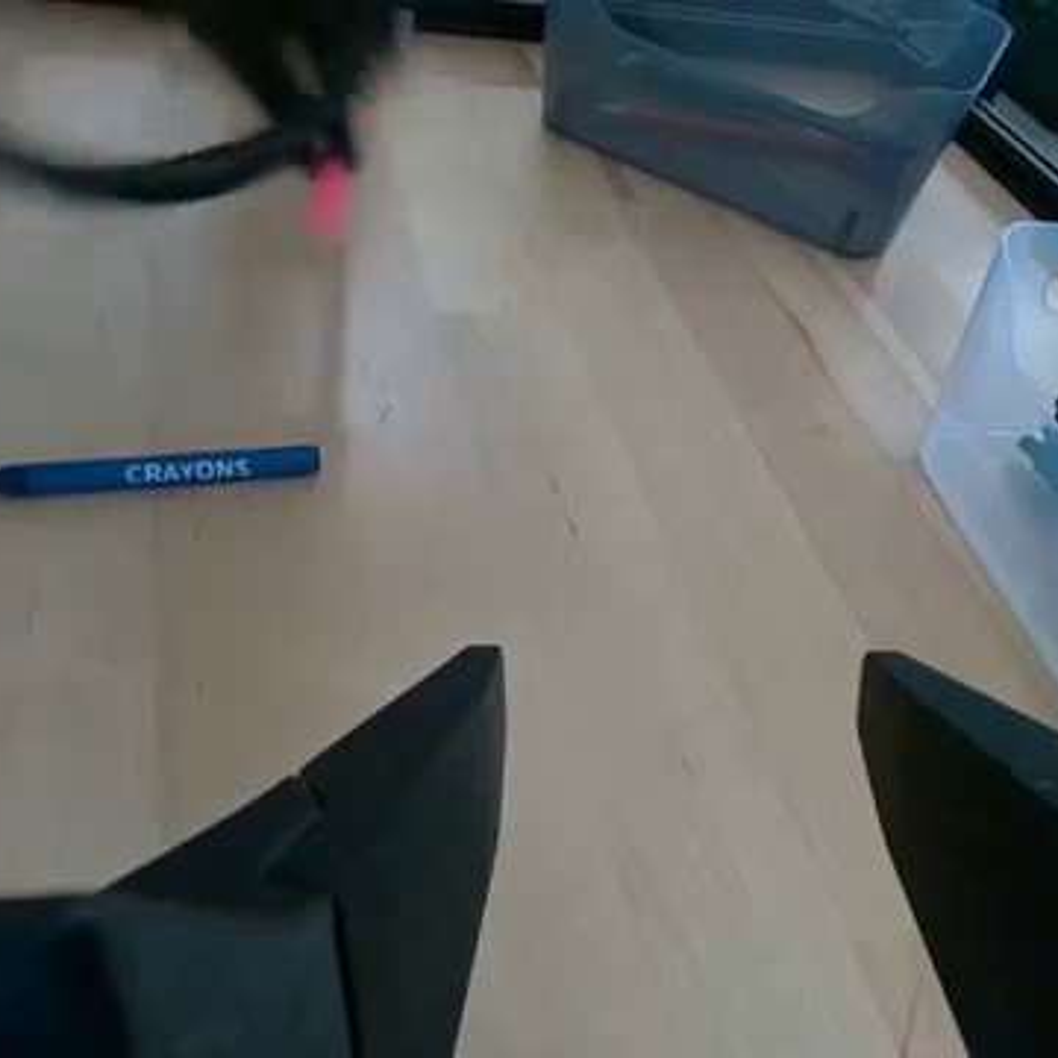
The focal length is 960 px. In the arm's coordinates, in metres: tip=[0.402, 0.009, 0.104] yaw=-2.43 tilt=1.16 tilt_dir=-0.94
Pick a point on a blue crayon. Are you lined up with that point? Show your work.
Blue crayon: at (254, 465)
Spot straight below the gripper: (560, 1026)
Offset right in the picture ≈ -0.094 m
Offset up in the picture ≈ 0.139 m
Picture right, in the arm's axes = (cos(yaw), sin(yaw)) = (cos(-2.43), sin(-2.43)) = (-0.757, -0.653)
Picture up, in the arm's axes = (-sin(yaw), cos(yaw)) = (0.653, -0.757)
Move = offset right × picture right + offset up × picture up = -0.094 × (-0.757, -0.653) + 0.139 × (0.653, -0.757) = (0.162, -0.044) m
Target = tip + move = (0.402, 0.009) + (0.162, -0.044) = (0.564, -0.035) m
Distance to move = √(0.162² + (-0.044)²) = 0.168 m
Lined up (within 0.02 m)? 0.168 ≥ 0.02, so no
